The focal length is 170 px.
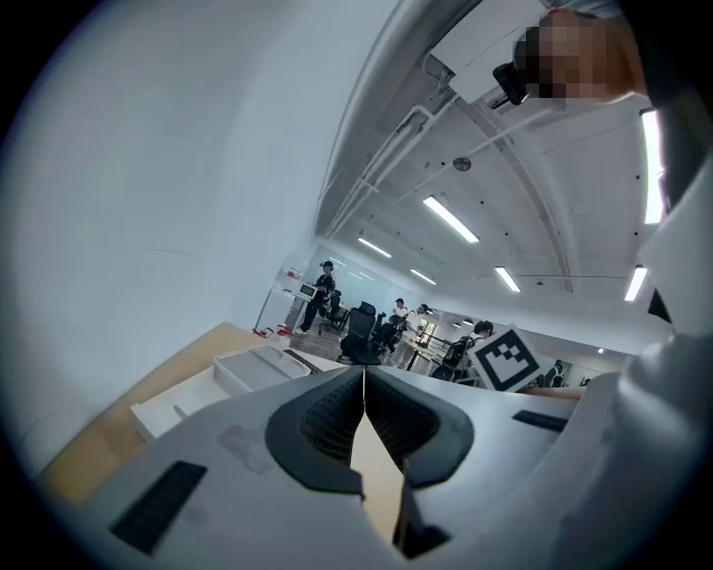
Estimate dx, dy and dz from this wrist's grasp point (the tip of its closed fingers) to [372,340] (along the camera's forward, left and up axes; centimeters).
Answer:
(259.6, -21.1, -87.8)

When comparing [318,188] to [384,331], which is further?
[384,331]

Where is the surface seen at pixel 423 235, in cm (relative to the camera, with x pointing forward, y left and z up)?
(455.3, -184.3, 139.7)

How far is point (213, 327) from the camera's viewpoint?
584 millimetres

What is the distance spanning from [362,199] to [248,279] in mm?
2384

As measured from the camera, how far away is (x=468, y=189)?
2403 millimetres

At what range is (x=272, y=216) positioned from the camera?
30.66 inches

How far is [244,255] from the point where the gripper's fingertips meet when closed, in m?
0.783

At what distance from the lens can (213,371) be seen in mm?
315

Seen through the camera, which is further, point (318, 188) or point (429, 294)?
point (429, 294)

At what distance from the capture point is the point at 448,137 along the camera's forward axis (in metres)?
1.678

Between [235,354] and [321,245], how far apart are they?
4.842m

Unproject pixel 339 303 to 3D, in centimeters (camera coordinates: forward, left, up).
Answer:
(456.6, 55.3, -53.0)

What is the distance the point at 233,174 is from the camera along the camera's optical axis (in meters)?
0.317

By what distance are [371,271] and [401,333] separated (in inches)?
86.58

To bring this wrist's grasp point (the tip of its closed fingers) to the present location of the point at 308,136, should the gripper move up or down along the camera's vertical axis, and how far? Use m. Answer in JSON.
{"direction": "up", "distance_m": 0.709}

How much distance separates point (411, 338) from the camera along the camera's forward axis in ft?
11.808

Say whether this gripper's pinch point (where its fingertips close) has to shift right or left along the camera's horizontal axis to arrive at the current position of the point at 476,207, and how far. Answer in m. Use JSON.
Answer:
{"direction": "right", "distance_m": 2.211}

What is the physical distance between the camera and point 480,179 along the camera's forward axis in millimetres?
2073

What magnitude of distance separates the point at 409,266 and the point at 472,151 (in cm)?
423.1

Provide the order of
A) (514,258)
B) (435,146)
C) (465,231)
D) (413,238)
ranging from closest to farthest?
(435,146), (465,231), (514,258), (413,238)

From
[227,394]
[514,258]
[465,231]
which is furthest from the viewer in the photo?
[514,258]

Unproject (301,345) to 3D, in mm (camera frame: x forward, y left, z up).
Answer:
(2740, 1007, -1071)

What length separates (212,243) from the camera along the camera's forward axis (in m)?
0.379

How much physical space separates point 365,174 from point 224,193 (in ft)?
7.156

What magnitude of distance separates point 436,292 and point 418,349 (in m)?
2.868

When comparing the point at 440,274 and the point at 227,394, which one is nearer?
the point at 227,394
